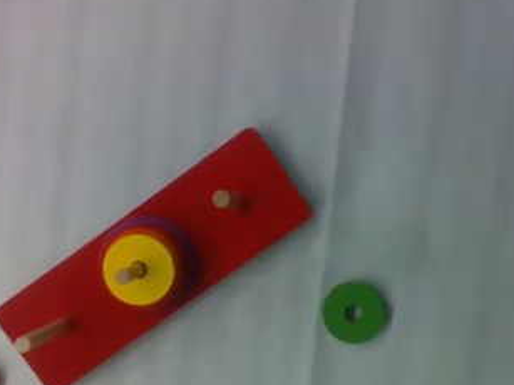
Input: How wide must the gripper open to fit around the tiny green disc located at <354, 307>?
Output: 3.4 cm.
Input: How wide is the yellow disc located at <138, 248>, so I know how far to open the claw?
Output: 3.7 cm.
